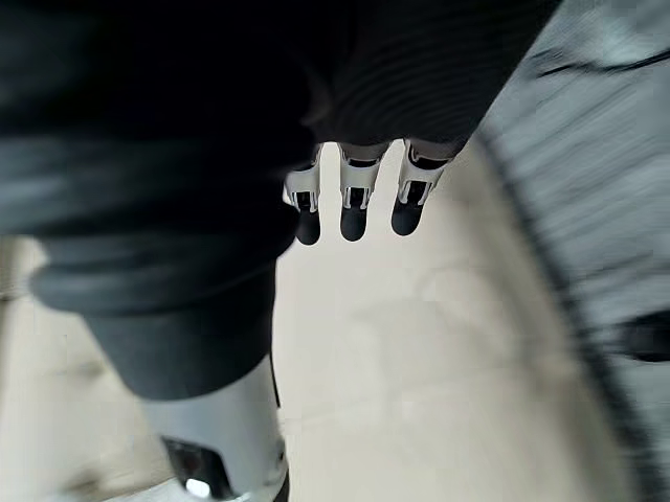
In the depth comparison of point (444, 112) and point (581, 154), the closer one is point (444, 112).
The range from the camera to point (596, 218) is 47.0cm.
The distance between the lens and point (585, 89) is 48.7cm.
Point (348, 231) lies at roughly 18.6cm from the camera.
Point (223, 380) has a depth from the camera of 6.6cm.
The estimated depth of point (561, 145) from the camera is 50.6cm.
